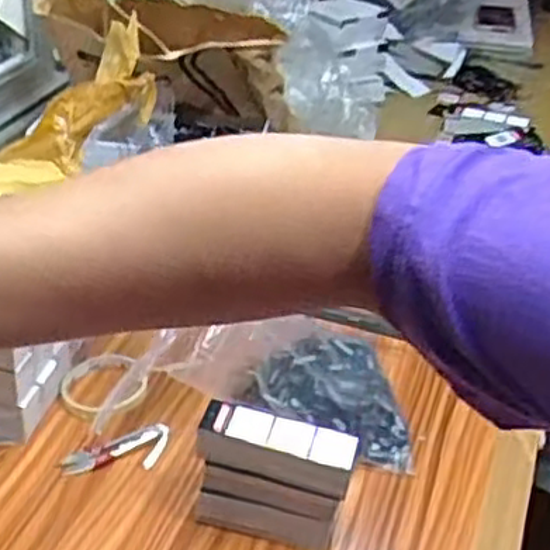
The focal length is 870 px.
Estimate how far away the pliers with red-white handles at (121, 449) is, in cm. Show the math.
Edge pixels: (62, 472), (168, 435)
Real size ≈ 10.2 cm
Apparent size = sqrt((168 - 62)^2 + (472 - 435)^2) = 112 px
Depth = focal length * real size / apparent size = 870 * 10.2 / 112 = 79.2 cm
